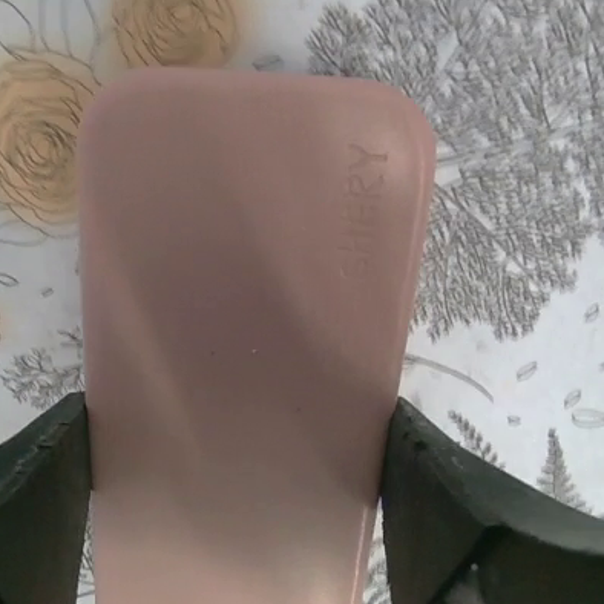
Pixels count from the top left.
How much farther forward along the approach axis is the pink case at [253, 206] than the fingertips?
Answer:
0.3 inches
